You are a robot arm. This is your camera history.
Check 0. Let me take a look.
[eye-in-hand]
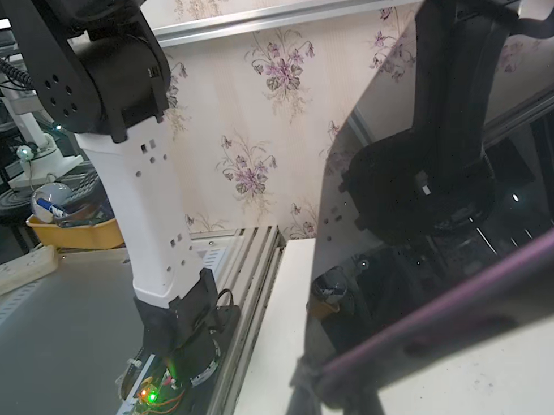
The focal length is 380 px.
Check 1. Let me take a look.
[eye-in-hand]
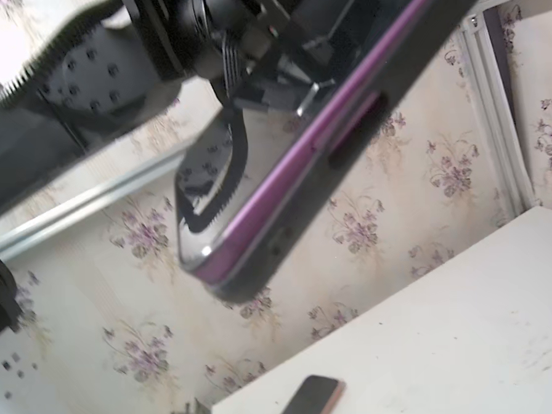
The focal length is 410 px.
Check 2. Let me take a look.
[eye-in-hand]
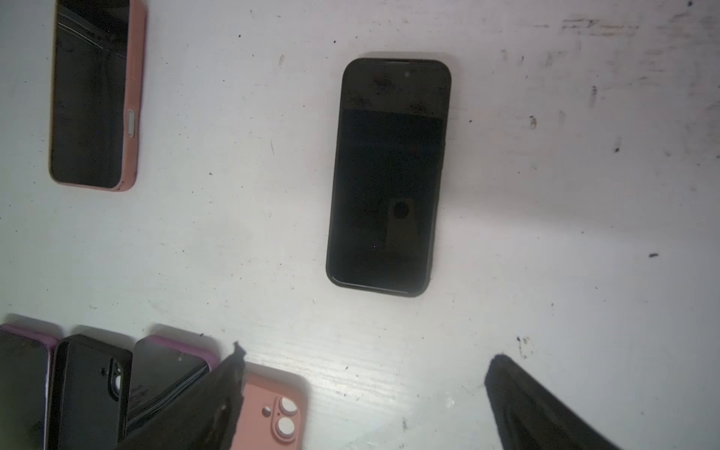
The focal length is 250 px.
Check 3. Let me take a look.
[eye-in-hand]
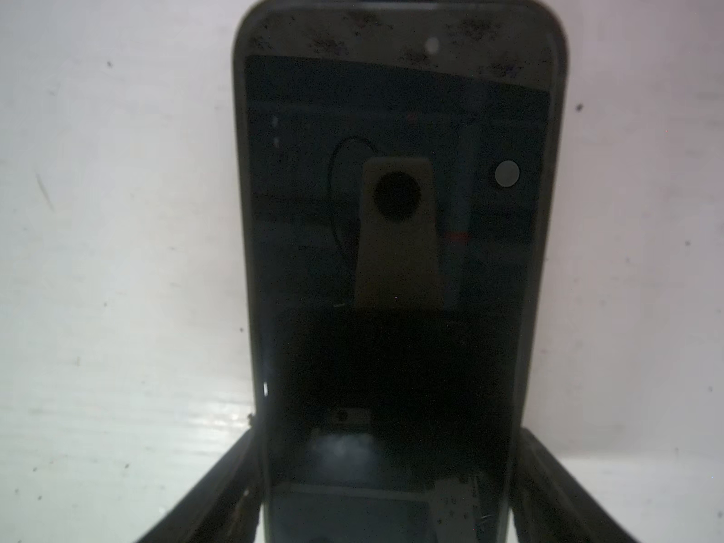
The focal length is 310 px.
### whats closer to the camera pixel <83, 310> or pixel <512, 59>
pixel <512, 59>

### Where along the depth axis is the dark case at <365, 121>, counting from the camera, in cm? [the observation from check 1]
8.6 cm

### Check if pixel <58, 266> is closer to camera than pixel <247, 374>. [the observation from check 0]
no

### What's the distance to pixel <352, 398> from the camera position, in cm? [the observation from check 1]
58.4 cm

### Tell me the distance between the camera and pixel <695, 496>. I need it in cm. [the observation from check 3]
9.2 cm

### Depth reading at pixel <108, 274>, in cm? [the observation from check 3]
9.5 cm

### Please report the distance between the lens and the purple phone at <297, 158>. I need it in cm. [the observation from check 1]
8.7 cm

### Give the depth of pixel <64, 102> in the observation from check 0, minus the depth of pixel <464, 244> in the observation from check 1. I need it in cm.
-48.5 cm

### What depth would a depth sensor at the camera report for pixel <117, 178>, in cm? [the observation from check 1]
67.1 cm

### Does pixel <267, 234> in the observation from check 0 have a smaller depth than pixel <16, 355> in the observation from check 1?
no

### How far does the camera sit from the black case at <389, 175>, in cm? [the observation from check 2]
17.9 cm

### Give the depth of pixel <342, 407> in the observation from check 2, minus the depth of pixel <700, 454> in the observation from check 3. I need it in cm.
10.4 cm

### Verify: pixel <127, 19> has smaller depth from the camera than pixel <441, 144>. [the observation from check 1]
yes

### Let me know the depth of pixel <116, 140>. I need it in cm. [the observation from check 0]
34.9 cm

